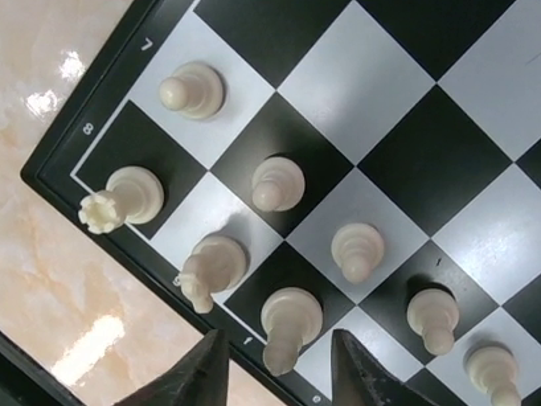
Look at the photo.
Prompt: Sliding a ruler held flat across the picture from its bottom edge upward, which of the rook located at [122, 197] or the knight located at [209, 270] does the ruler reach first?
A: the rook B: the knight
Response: B

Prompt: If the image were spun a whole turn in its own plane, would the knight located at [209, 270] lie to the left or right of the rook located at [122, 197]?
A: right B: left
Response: A

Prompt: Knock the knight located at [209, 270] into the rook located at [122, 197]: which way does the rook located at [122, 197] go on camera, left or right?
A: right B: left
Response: B

